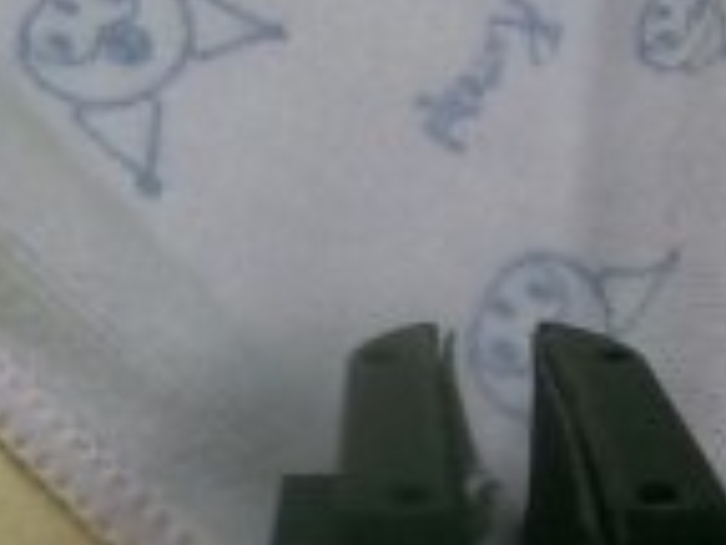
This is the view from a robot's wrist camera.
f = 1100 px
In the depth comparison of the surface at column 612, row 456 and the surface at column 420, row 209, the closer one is the surface at column 612, row 456.
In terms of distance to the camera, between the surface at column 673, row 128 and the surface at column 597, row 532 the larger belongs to the surface at column 673, row 128.
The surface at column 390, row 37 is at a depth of 16 cm.
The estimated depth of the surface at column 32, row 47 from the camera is 14 cm.
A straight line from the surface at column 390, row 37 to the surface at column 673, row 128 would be 4 cm long.
